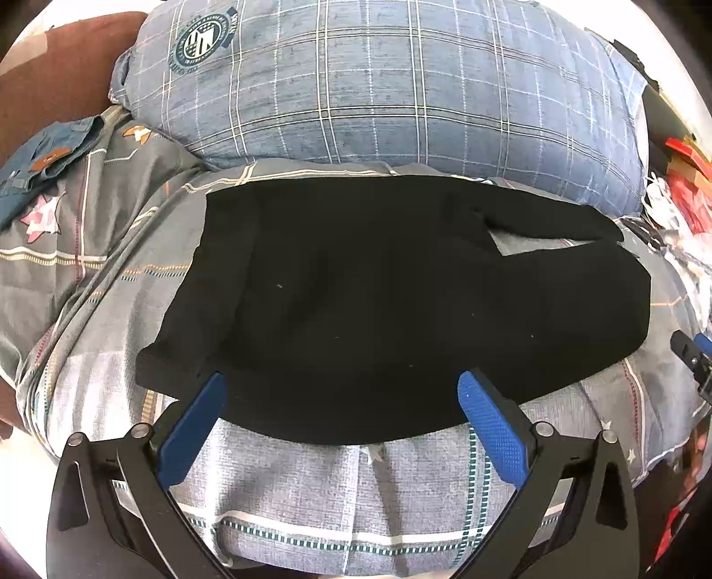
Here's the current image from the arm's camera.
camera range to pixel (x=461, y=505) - 116 mm.
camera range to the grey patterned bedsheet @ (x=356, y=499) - 123 mm.
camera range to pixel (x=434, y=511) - 116 mm.
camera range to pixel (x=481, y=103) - 336 mm.
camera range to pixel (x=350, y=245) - 224 mm.
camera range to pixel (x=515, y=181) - 391 mm.
